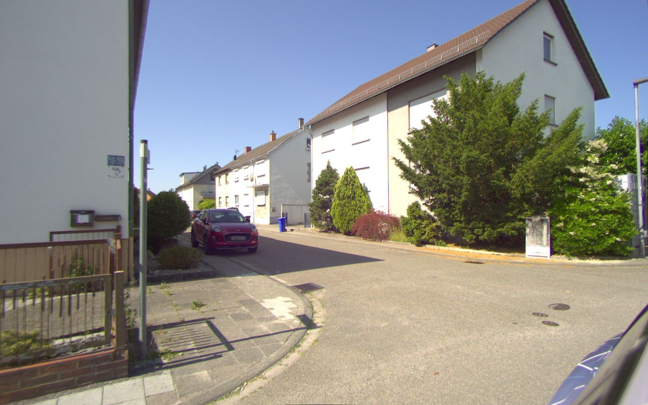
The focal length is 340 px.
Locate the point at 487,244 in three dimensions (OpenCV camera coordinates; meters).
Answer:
(5.72, 1.49, 11.39)

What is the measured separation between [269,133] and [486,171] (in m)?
32.2

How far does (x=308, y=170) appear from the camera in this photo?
109 ft

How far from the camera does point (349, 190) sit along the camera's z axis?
17569mm

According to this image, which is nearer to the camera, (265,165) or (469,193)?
(469,193)

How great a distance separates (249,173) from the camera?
35.9 metres

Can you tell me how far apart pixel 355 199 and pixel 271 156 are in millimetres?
15674

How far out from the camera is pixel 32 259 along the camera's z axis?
589 centimetres

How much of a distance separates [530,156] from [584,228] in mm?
2387

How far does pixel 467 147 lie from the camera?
935 cm

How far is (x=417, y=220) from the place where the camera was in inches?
509

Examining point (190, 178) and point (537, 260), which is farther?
point (190, 178)

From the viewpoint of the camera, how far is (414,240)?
13390 mm

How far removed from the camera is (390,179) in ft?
56.3

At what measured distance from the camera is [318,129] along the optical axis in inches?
922

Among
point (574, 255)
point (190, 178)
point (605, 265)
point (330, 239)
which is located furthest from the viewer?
point (190, 178)

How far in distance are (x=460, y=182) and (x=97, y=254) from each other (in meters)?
9.58

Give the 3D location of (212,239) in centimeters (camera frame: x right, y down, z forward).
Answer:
(-352, 127, 1097)

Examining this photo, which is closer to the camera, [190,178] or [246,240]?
[246,240]

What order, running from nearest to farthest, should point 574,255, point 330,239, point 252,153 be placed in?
point 574,255 → point 330,239 → point 252,153

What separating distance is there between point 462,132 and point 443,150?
34.0 inches

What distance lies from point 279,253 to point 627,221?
32.9ft

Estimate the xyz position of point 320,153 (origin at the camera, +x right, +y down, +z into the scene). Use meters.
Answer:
(0.04, -3.00, 23.12)
